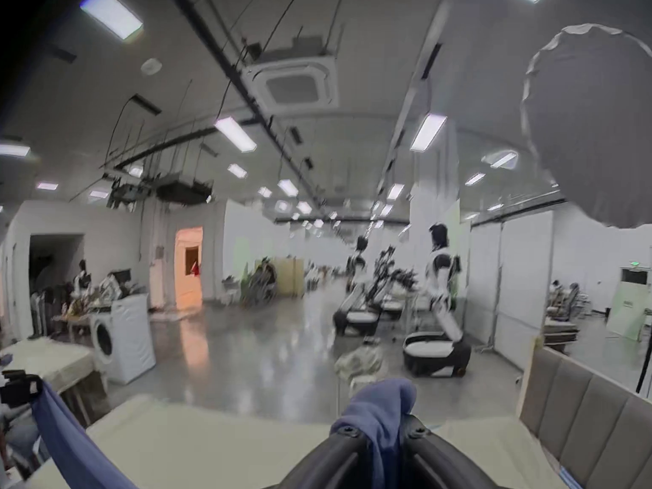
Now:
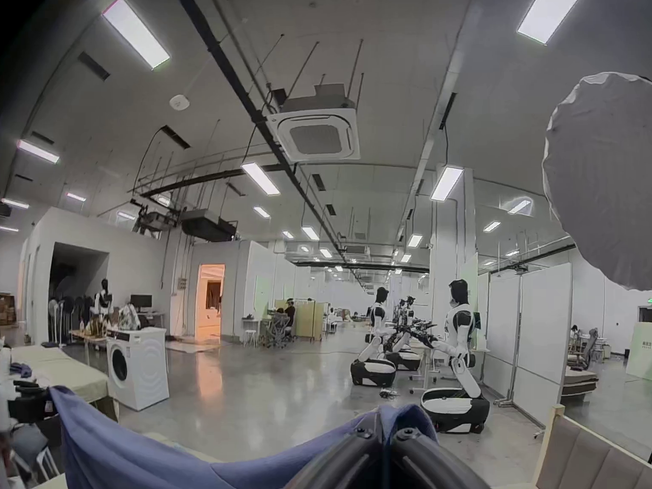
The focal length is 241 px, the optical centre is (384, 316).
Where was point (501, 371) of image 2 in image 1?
[482, 319]
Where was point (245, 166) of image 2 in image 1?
[219, 123]
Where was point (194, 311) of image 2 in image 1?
[174, 279]
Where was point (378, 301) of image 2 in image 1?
[358, 250]
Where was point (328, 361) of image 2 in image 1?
[311, 317]
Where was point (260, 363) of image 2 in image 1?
[243, 322]
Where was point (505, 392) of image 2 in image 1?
[487, 339]
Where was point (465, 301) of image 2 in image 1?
[445, 245]
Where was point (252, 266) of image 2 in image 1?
[229, 226]
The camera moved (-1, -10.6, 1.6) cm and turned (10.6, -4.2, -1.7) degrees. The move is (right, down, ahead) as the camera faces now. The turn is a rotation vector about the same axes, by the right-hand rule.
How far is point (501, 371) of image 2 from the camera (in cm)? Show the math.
In image 1: (482, 319)
Lens distortion: too large to triangulate
Estimated depth ≈ 329.3 cm
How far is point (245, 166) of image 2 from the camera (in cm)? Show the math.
In image 1: (219, 123)
Lens distortion: too large to triangulate
Estimated depth ≈ 298.7 cm
